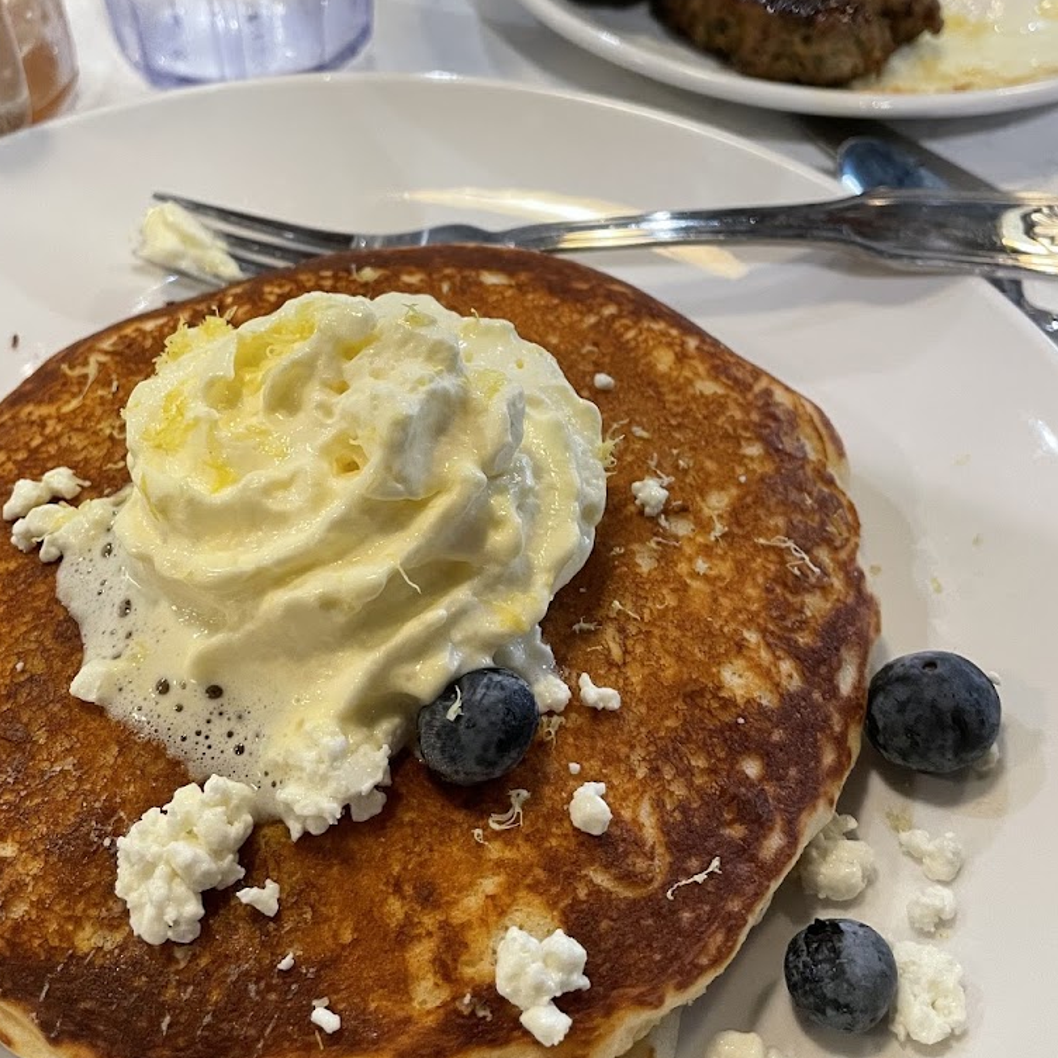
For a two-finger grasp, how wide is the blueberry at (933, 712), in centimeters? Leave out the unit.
1.8
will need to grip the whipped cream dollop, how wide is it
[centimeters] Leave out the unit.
7.2
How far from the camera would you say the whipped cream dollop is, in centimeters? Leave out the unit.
22.0
